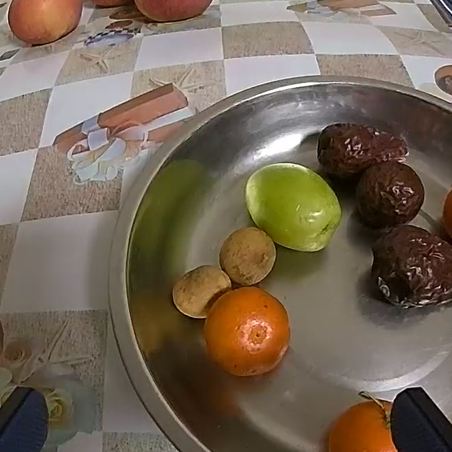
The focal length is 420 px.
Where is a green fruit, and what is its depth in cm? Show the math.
Pixel: (292, 208)
Edges: (272, 239), (310, 170)
Apparent size = √((310 - 272)² + (239 - 170)²) = 79 px
True size ≈ 3.8 cm
Depth = focal length · true size / apparent size = 420 · 3.8 / 79 = 20.2 cm
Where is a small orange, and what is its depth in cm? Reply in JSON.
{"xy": [366, 446], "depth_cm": 14.1}
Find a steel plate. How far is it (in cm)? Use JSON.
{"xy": [356, 371], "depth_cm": 18.1}
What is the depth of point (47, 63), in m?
0.312
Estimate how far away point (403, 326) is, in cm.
18.8
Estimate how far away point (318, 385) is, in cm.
18.0
